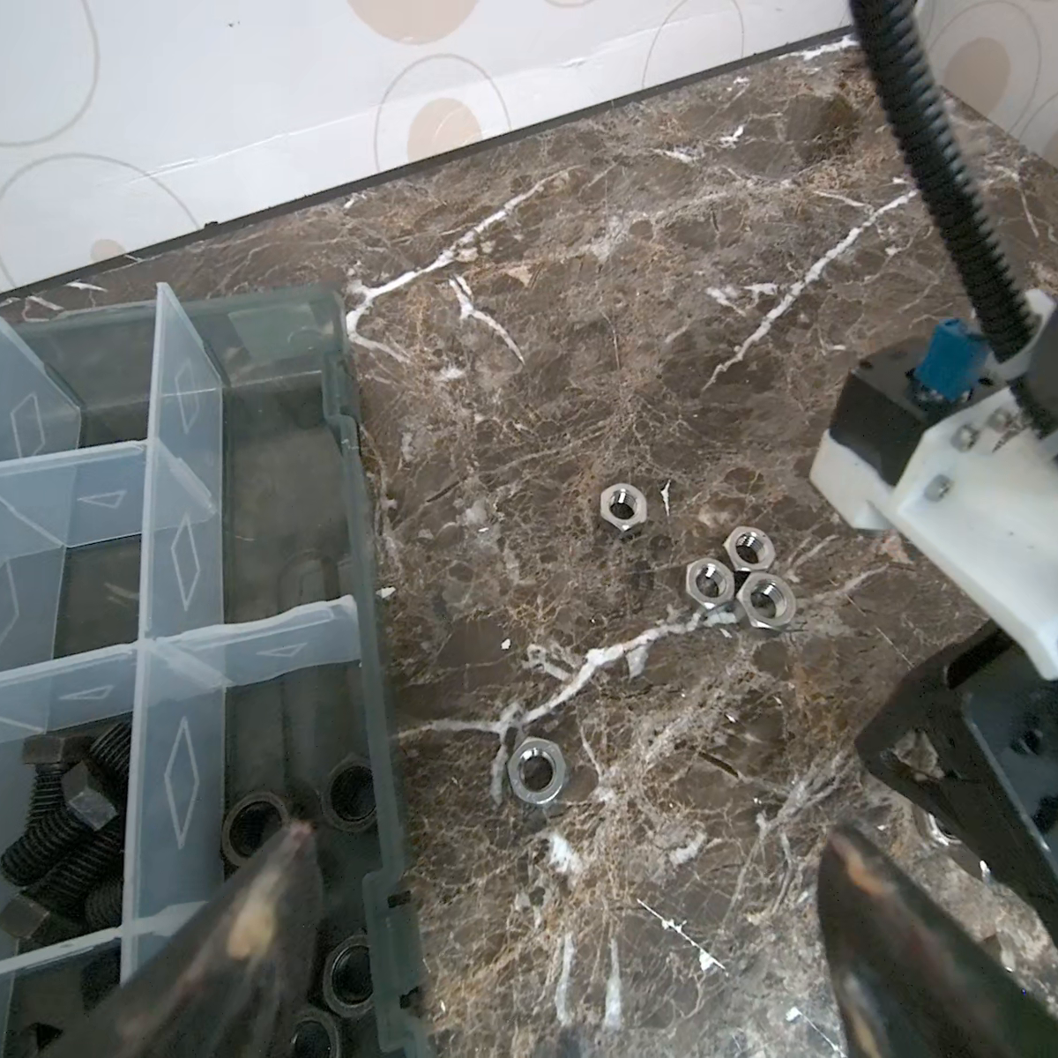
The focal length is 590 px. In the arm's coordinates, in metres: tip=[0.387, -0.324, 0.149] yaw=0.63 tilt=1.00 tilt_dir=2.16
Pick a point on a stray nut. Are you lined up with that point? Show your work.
Stray nut: at (710, 582)
Spot straight below the gripper: (541, 878)
Offset right in the image ≈ 0.074 m
Offset up in the image ≈ 0.110 m
Image right, in the arm's axes = (cos(yaw), sin(yaw)) = (cos(0.63), sin(0.63)) = (0.808, 0.589)
Image up, in the arm's axes = (-sin(yaw), cos(yaw)) = (-0.589, 0.808)
Move = offset right × image right + offset up × image up = 0.074 × (0.808, 0.589) + 0.110 × (-0.589, 0.808) = (-0.005, 0.132) m
New position = tip + move = (0.387, -0.324) + (-0.005, 0.132) = (0.382, -0.192) m
Distance to move = √((-0.005)² + 0.132²) = 0.132 m
Lined up (within 0.02 m)? 0.132 ≥ 0.02, so no
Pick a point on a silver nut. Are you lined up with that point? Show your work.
Silver nut: at (751, 548)
Spot straight below the gripper: (541, 878)
Offset right in the image ≈ 0.094 m
Offset up in the image ≈ 0.126 m
Image right, in the arm's axes = (cos(yaw), sin(yaw)) = (cos(0.63), sin(0.63)) = (0.808, 0.589)
Image up, in the arm's axes = (-sin(yaw), cos(yaw)) = (-0.589, 0.808)
Move = offset right × image right + offset up × image up = 0.094 × (0.808, 0.589) + 0.126 × (-0.589, 0.808) = (0.002, 0.157) m
New position = tip + move = (0.387, -0.324) + (0.002, 0.157) = (0.389, -0.167) m
Distance to move = √(0.002² + 0.157²) = 0.157 m
Lined up (within 0.02 m)? 0.157 ≥ 0.02, so no
